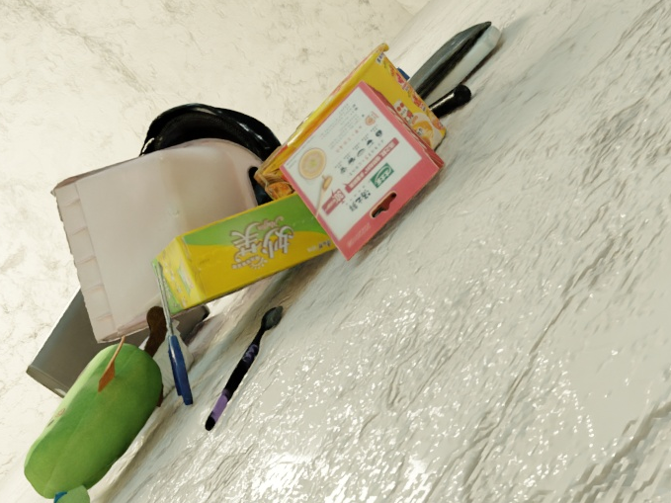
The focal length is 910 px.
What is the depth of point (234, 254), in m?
0.940
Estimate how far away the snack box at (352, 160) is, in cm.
80.3
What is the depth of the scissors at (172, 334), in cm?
96.0
